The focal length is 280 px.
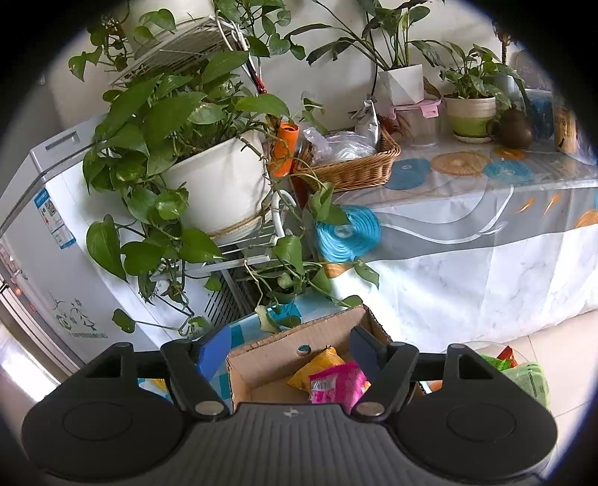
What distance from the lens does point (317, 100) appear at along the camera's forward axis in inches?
23.95

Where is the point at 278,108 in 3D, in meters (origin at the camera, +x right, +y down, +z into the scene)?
(-0.017, -0.198, 0.339)

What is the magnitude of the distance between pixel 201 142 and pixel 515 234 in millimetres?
523

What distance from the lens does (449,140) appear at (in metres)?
0.55

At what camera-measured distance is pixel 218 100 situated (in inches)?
12.29

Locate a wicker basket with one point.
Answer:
(351, 165)

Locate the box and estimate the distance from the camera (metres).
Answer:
[284, 348], 0.337 metres

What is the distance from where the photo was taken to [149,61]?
1.212 feet

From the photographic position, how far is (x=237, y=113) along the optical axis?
1.218 ft

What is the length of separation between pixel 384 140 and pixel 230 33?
0.36 metres

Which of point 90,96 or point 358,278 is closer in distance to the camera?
point 358,278

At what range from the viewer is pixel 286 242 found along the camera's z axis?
36.3 cm

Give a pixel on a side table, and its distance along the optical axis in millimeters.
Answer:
(486,194), 341 millimeters

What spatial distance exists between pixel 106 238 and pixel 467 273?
1.875 ft

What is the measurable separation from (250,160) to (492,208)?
1.252 ft

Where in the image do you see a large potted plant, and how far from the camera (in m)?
[209, 183], 0.360 m

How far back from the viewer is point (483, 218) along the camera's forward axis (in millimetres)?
361

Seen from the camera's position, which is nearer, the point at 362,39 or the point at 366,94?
the point at 362,39

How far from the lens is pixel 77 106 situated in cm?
66.5

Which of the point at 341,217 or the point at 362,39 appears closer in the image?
the point at 341,217

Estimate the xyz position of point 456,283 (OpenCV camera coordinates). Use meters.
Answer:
(0.303, 0.051, 0.443)

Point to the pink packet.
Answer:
[336, 385]
